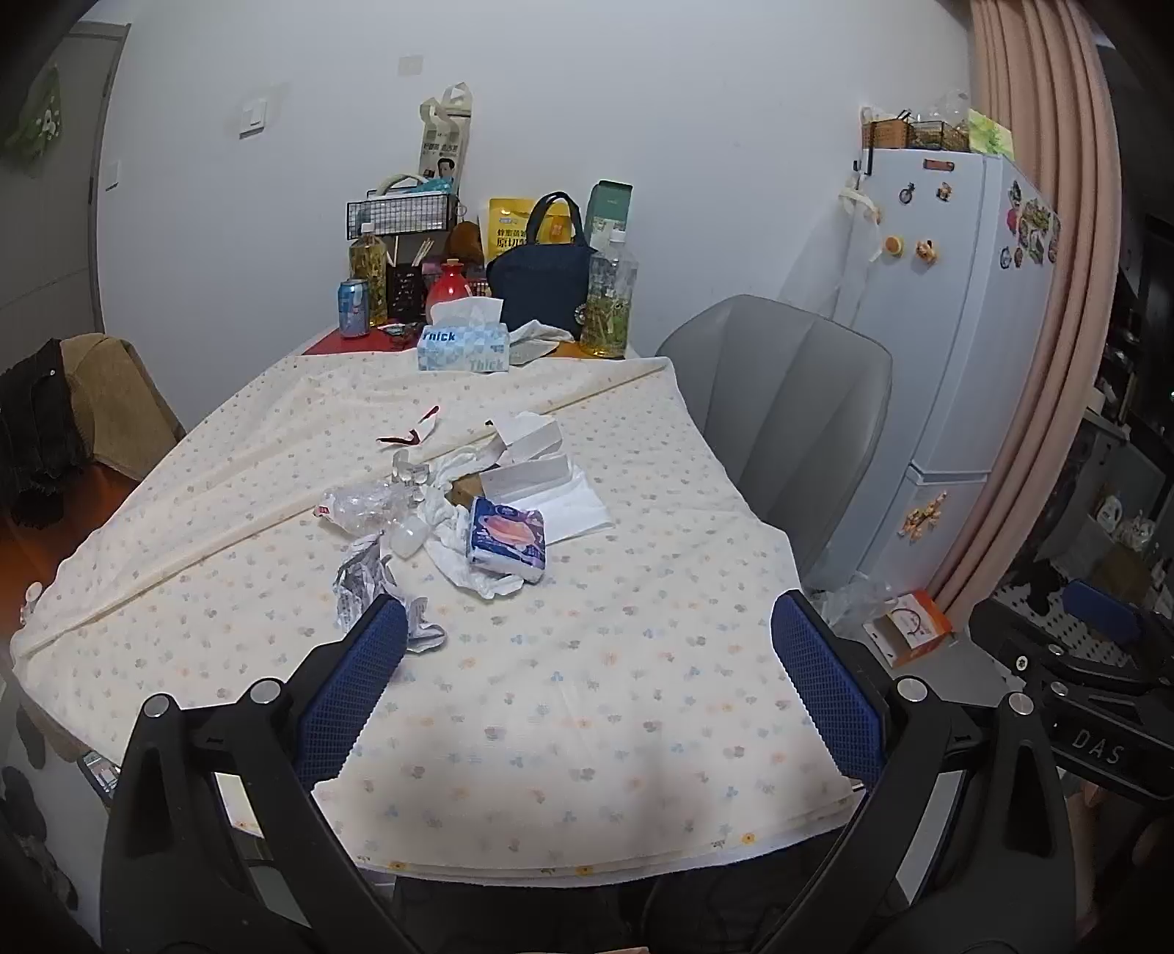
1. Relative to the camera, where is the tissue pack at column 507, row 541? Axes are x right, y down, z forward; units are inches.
(-2.2, 2.0, 12.1)
